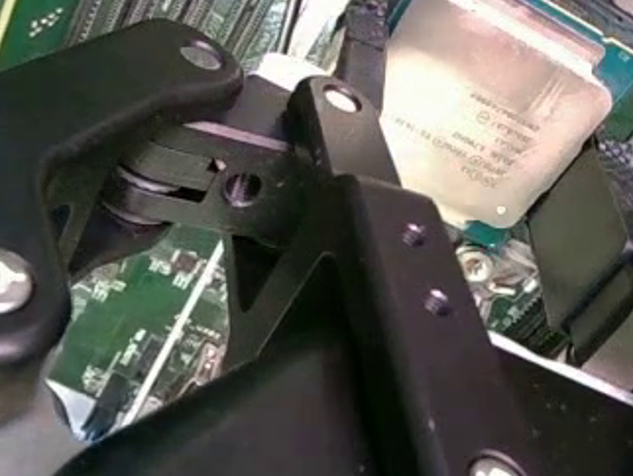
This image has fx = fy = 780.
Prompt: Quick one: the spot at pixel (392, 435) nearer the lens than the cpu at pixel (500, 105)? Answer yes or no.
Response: Yes

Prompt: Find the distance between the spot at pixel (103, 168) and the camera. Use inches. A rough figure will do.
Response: Roughly 4 in.

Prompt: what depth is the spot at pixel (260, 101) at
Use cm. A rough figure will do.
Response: It's about 11 cm away.

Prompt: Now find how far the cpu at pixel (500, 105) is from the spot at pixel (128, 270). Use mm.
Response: They're about 107 mm apart.

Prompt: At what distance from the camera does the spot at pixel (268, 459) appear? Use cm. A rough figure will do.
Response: Estimated at 6 cm.

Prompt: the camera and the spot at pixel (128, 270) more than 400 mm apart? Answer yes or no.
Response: No

